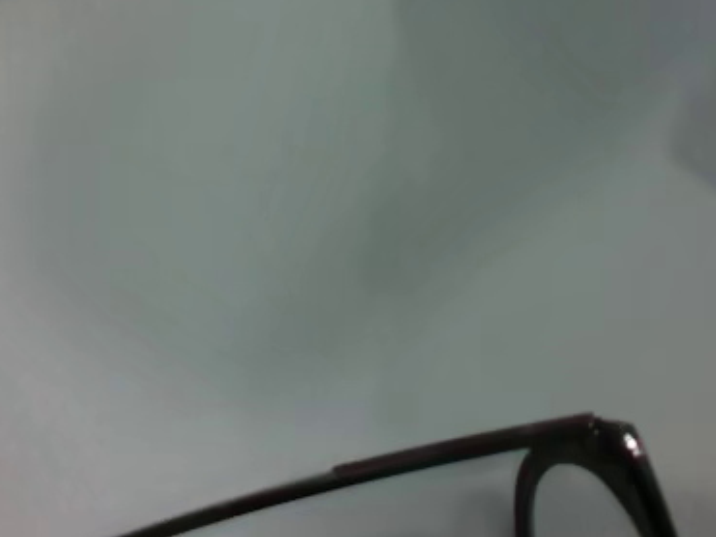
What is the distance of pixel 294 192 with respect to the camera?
0.227 meters

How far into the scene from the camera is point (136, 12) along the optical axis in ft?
0.742

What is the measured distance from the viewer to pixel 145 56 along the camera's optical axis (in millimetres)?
226

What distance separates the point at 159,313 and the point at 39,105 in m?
0.046

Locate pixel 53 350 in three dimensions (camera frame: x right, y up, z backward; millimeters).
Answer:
(-57, -15, -219)

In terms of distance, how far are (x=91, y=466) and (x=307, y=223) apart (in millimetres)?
61

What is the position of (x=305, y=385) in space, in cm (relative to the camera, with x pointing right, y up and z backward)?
(-1.0, -2.2, -22.3)

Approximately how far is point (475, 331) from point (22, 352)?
86mm

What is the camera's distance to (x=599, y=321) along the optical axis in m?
0.232

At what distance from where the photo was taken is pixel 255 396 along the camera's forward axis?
0.222 meters

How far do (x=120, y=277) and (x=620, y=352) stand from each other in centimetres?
9.8

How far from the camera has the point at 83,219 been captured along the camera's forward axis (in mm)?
221

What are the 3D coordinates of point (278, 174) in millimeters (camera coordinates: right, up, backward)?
(-15, 18, -227)

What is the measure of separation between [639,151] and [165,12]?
0.099 metres

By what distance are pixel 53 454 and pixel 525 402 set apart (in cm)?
9.0

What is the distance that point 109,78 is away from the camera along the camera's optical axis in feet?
0.736

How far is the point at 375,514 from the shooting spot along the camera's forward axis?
22.0 cm

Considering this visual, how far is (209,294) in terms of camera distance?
22.3 centimetres
